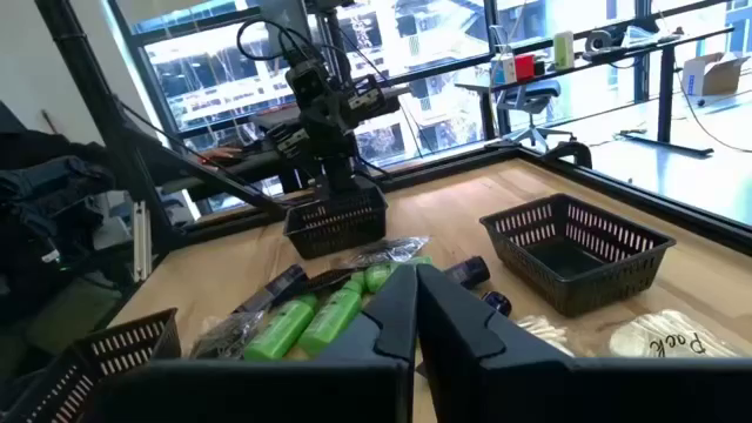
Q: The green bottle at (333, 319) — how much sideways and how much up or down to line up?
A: Translate 61 mm left and 178 mm down.
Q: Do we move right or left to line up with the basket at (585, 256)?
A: Should be right.
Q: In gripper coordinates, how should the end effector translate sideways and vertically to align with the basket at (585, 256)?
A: The gripper should go 212 mm right and 138 mm down.
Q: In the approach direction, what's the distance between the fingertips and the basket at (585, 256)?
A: Approx. 279 mm.
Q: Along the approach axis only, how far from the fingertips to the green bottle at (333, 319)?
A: Looks like 221 mm.
